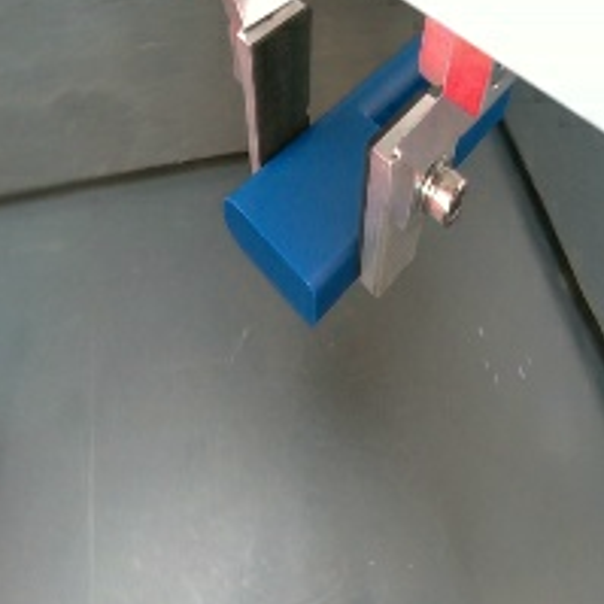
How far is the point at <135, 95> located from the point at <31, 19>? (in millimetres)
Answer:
58 mm
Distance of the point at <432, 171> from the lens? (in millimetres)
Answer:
It's 109 mm away.
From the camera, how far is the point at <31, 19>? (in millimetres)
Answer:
Looks like 251 mm.
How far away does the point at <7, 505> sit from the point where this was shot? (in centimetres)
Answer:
It's 20.8 cm away.
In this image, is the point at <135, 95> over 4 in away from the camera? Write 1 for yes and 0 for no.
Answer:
1
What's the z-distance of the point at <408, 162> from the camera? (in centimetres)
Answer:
Estimated at 10.5 cm.
